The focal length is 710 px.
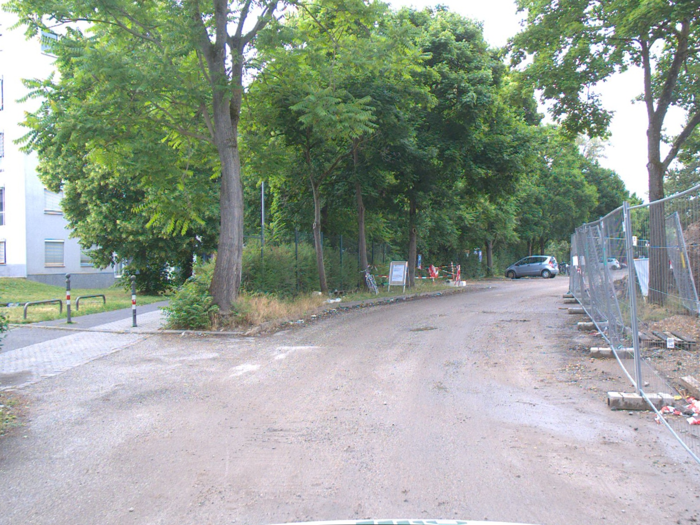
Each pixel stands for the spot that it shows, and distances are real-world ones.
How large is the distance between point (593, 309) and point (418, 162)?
11.4 m

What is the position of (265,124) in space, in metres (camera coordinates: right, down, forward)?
(-2.15, -3.36, 18.13)

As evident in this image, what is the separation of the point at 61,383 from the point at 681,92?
16739mm

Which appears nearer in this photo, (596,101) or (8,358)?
(8,358)

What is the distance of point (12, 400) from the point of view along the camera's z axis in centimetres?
795

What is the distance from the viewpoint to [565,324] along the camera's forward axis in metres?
14.7

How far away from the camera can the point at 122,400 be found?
786cm

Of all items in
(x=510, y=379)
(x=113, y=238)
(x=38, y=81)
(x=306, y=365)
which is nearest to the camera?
(x=510, y=379)

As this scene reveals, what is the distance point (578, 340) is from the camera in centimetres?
1223

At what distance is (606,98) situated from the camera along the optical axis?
1803 cm

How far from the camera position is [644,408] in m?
6.96

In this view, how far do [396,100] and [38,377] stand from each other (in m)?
12.1

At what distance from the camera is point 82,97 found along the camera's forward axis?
51.9ft

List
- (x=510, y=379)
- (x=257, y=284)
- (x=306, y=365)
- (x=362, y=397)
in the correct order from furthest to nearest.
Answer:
(x=257, y=284) → (x=306, y=365) → (x=510, y=379) → (x=362, y=397)

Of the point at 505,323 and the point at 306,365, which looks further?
the point at 505,323

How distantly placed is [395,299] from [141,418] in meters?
17.1

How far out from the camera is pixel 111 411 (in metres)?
7.20

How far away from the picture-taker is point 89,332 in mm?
14672

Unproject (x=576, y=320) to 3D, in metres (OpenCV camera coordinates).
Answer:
(4.93, 1.21, 15.22)

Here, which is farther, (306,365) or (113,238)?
(113,238)

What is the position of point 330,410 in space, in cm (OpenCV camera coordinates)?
(-20, 145, 730)

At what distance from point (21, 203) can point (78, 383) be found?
37.1 m

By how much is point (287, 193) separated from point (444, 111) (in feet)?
28.3
